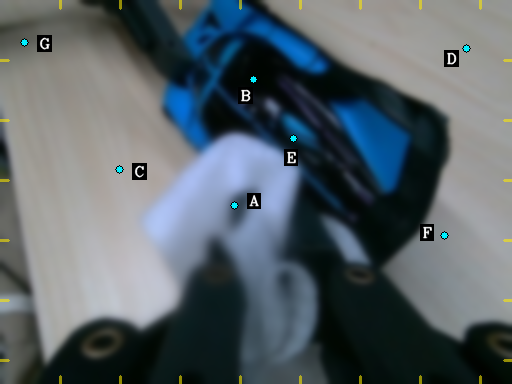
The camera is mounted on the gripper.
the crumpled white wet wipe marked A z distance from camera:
3.8 in
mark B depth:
6.1 in
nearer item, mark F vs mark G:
mark F
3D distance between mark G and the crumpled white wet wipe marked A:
10.9 in
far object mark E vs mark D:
mark D
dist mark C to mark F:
5.9 in
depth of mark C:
6.9 in
